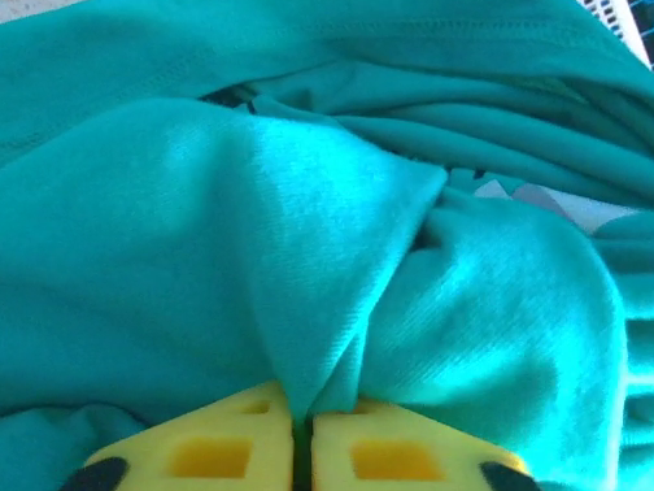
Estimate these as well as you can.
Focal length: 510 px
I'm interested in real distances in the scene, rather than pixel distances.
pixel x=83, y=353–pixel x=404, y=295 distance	76 millimeters
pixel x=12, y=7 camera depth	202 millimeters
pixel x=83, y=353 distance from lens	112 millimeters
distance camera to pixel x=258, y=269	81 millimeters
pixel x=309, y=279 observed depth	78 millimeters
